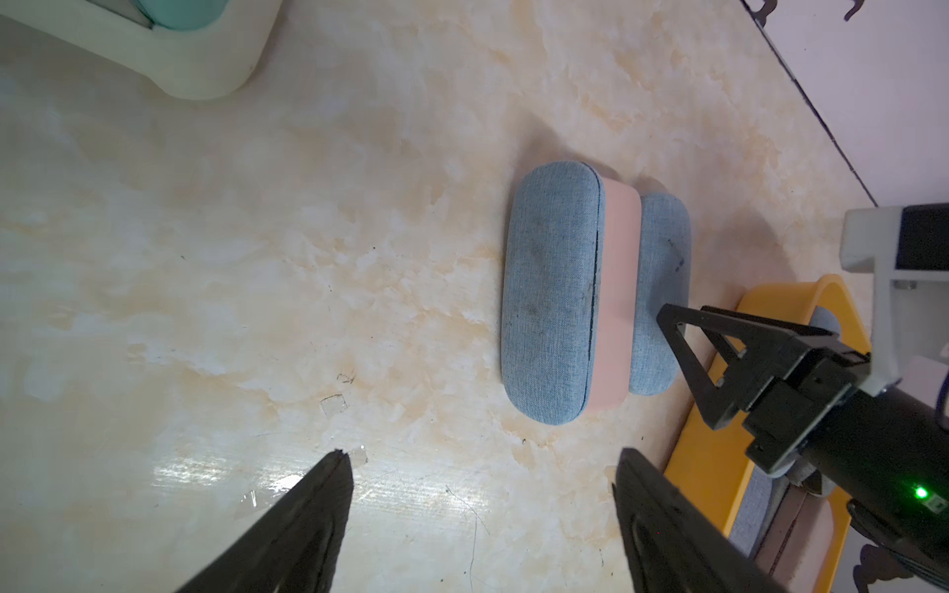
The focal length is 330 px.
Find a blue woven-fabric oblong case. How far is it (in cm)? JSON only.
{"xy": [555, 229], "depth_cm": 19.2}
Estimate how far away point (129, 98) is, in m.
0.147
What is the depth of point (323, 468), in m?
0.084
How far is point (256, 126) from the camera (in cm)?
16.8
